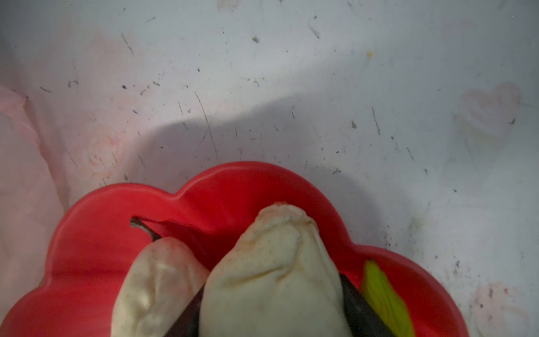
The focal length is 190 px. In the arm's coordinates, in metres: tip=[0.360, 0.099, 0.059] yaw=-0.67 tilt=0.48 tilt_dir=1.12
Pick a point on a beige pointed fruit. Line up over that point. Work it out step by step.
Beige pointed fruit: pixel (276, 257)
Spot straight below the gripper: (278, 246)
Error right in the image ≈ 0.005 m
Error up in the image ≈ 0.022 m (measured parallel to the ground, though from here the point appears below the landing spot)
Image right, in the arm's axes = (cos(yaw), sin(yaw)) = (cos(-0.67), sin(-0.67)) = (0.784, -0.621)
Image up, in the arm's axes = (-sin(yaw), cos(yaw)) = (0.621, 0.784)
Move = error right × image right + error up × image up = 0.005 × (0.784, -0.621) + 0.022 × (0.621, 0.784) = (0.018, 0.014) m
New position = tip + move = (0.360, 0.099) + (0.018, 0.014) = (0.378, 0.113) m
Distance to move = √(0.018² + 0.014²) = 0.023 m
Lined up before the move (within 0.02 m)? 0.023 ≥ 0.02, so no
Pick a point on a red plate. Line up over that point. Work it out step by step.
Red plate: pixel (101, 248)
Spot straight below the gripper: (278, 246)
Error right in the image ≈ -0.103 m
Error up in the image ≈ 0.008 m
Image right, in the arm's axes = (cos(yaw), sin(yaw)) = (cos(-0.67), sin(-0.67)) = (0.784, -0.621)
Image up, in the arm's axes = (-sin(yaw), cos(yaw)) = (0.621, 0.784)
Move = error right × image right + error up × image up = -0.103 × (0.784, -0.621) + 0.008 × (0.621, 0.784) = (-0.076, 0.070) m
New position = tip + move = (0.360, 0.099) + (-0.076, 0.070) = (0.284, 0.169) m
Distance to move = √((-0.076)² + 0.070²) = 0.103 m
Lined up before the move (within 0.02 m)? 0.103 ≥ 0.02, so no
